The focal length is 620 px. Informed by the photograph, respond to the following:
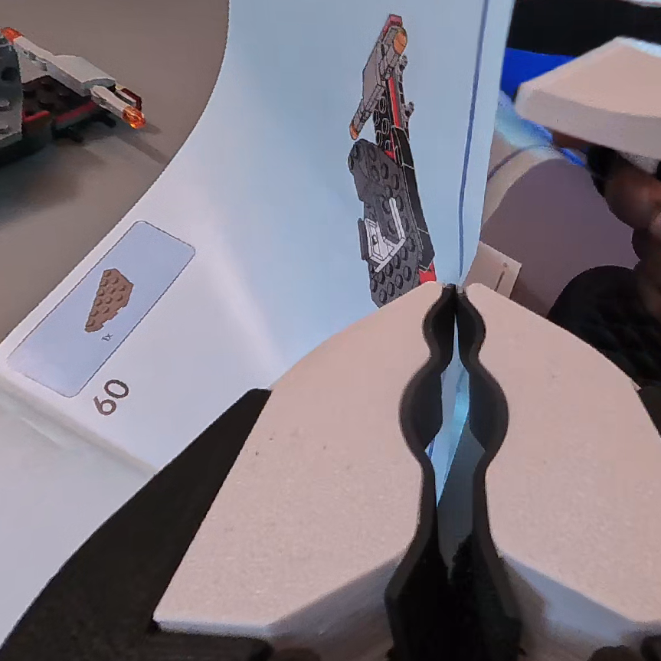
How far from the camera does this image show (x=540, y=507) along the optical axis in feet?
0.236

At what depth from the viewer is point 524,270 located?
0.301 meters

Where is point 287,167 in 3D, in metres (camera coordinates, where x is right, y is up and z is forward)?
(-0.009, 0.048, 0.188)

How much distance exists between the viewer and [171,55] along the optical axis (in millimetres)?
331

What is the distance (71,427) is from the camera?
182 millimetres

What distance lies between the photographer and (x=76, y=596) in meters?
0.073

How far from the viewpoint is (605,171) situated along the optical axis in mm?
177

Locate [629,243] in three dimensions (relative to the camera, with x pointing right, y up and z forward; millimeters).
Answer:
(192, 56, 359)

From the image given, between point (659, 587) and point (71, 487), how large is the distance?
0.147 m

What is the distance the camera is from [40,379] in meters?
0.189

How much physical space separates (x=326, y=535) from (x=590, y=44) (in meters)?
0.134

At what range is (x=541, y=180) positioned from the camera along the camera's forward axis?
0.376m

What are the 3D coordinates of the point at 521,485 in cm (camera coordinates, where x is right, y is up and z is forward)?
(2.5, -2.0, 7.5)

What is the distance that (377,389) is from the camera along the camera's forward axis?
96 millimetres
